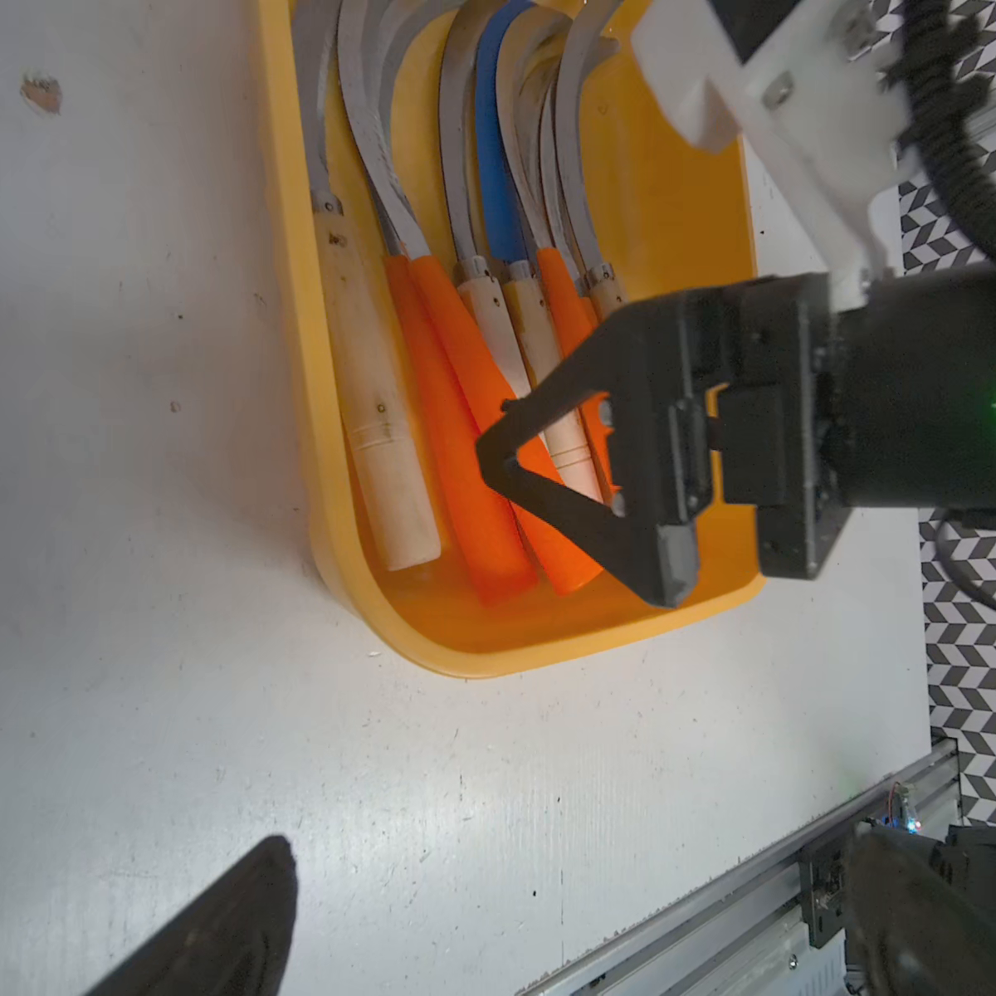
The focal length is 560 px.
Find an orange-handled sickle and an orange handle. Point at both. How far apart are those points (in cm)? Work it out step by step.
Orange-handled sickle: pixel (572, 313), depth ≈ 26.8 cm
Orange handle: pixel (477, 510), depth ≈ 24.4 cm
Difference in the image plane ≈ 9.9 cm
Depth difference = 26.8 − 24.4 = 2.4 cm
Distance = √(difference in the image plane² + depth difference²) = √(9.9² + 2.4²) = 10.2 cm
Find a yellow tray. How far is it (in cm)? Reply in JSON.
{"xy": [671, 212], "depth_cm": 32.4}
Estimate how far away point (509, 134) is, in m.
0.272
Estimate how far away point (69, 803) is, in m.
0.166
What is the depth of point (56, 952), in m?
0.162
